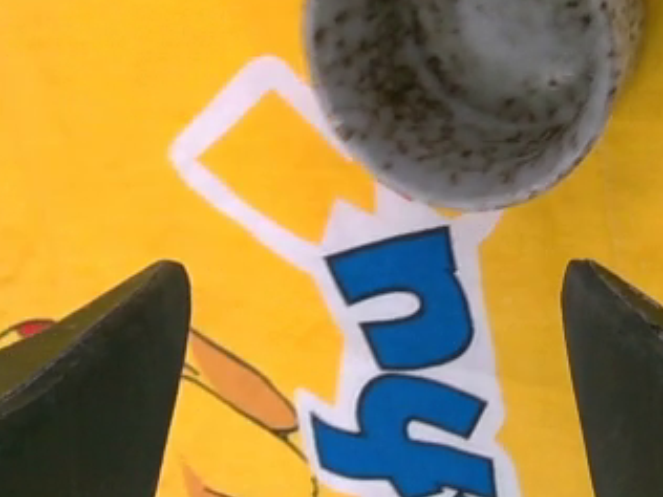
How far from the camera would you say pixel (580, 298) is?
A) 223 mm
B) 137 mm
C) 363 mm
D) 589 mm

B) 137 mm

So is the yellow mat located at (40, 32) further from the camera than 470 mm, would you say?
A) Yes
B) No

B) No

Depth estimate for pixel (5, 311), please.
A) 695 mm
B) 379 mm
C) 207 mm

B) 379 mm

Give me the depth of pixel (450, 443).
A) 266 mm
B) 177 mm

A) 266 mm

Straight-line distance, the yellow mat located at (40, 32) to pixel (418, 22)?
A) 73 mm
B) 152 mm

B) 152 mm

What distance is pixel (387, 122) from the camera at?
A) 195 mm
B) 408 mm

A) 195 mm

Is pixel (418, 22) farther from the camera than pixel (240, 175), or is it the other way around?
A) pixel (418, 22)
B) pixel (240, 175)

B) pixel (240, 175)

please estimate depth for pixel (349, 9)
A) 709 mm
B) 187 mm
C) 1379 mm
D) 364 mm

B) 187 mm

